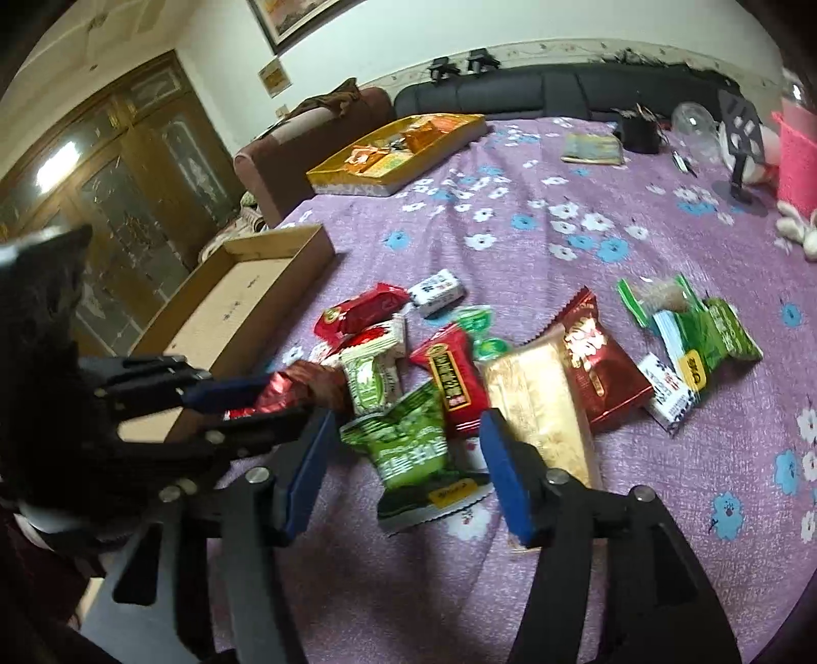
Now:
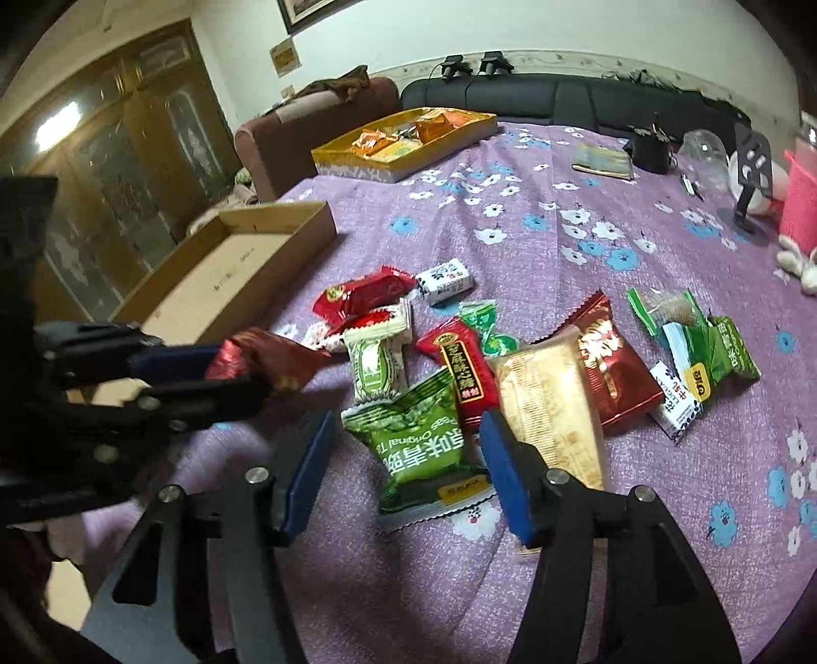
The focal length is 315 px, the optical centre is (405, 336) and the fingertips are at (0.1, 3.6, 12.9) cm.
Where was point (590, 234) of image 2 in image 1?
[579, 227]
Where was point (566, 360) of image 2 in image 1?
[552, 361]
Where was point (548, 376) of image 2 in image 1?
[534, 377]
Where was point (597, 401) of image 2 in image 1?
[583, 399]
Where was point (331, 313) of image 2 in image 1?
[329, 334]
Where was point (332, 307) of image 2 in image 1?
[330, 328]
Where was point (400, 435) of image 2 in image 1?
[391, 445]
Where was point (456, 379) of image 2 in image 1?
[443, 388]
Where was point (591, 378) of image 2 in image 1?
[577, 377]
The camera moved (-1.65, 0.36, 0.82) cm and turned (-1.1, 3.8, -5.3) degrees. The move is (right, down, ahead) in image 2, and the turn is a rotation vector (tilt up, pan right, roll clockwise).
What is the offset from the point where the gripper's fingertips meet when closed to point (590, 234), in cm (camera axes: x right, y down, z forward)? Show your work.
Same point in image 1: (579, 227)
Lens distortion: too large to triangulate
Depth by eye ~ 20.9 cm
Right of the camera ~ 14.6 cm
Down from the camera ~ -8.1 cm
From the fingertips = (right, down, depth) - fingertips = (14.6, -8.1, 20.9) - (0.1, 3.6, 12.9) = (14.5, -11.7, 8.0) cm
Between the fingers? no
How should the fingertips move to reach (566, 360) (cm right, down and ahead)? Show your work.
Same point in image 1: (552, 361)
Lens distortion: too large to triangulate
Depth by eye ~ 11.4 cm
Right of the camera ~ 6.4 cm
Down from the camera ~ 1.0 cm
From the fingertips = (right, down, depth) - fingertips = (6.4, 1.0, 11.4) - (0.1, 3.6, 12.9) = (6.3, -2.6, -1.5) cm
Between the fingers? no
